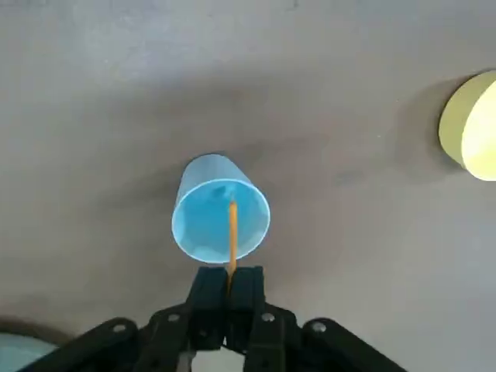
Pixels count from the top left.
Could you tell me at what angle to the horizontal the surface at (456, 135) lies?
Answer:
75 degrees
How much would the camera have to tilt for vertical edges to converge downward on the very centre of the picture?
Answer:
26 degrees
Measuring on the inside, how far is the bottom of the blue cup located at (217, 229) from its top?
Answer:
8.2cm
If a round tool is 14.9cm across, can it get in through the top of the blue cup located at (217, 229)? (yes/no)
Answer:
no
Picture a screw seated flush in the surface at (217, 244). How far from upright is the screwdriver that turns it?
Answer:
85 degrees
